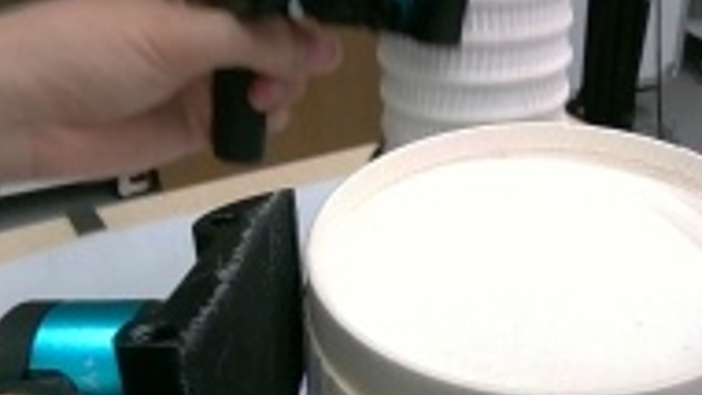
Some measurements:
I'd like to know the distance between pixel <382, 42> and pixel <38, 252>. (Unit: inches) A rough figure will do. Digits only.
14
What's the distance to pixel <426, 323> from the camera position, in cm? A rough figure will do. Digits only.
8
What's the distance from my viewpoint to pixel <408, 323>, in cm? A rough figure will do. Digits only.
8
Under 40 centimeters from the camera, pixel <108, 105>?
Yes.
